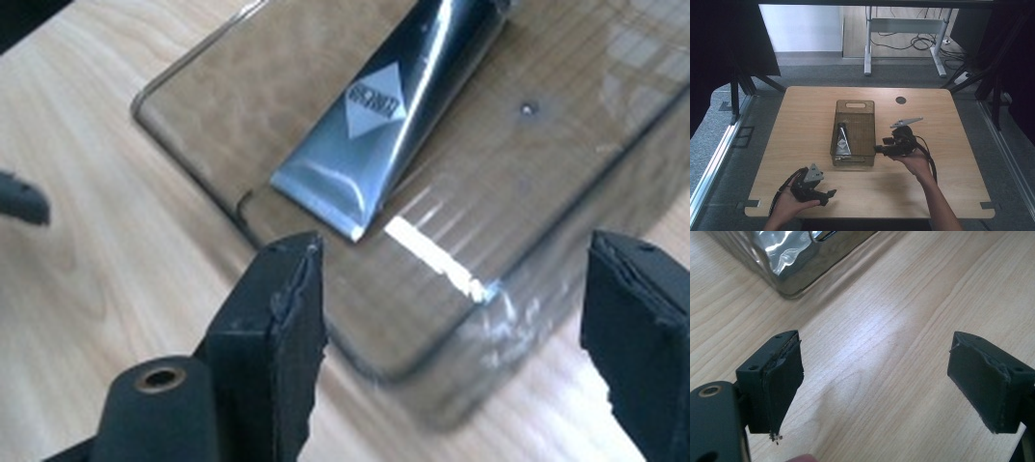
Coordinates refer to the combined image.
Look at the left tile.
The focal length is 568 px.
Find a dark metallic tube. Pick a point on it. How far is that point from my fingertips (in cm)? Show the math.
Where the fingertips would meet: at (450, 275), depth ≈ 11.2 cm
Dark metallic tube: at (407, 87), depth ≈ 24.5 cm
Forward = object depth - fingertip depth = 24.5 - 11.2 = 13.3 cm
Right of the fingertips ≈ -0.8 cm
Down from the fingertips ≈ -7.3 cm
Total distance = √(forward² + right² + down²) = √(13.3² + (-0.8)² + (-7.3)²) = 15.2 cm
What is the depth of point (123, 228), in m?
0.29
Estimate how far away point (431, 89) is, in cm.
24.6
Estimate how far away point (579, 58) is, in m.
0.26
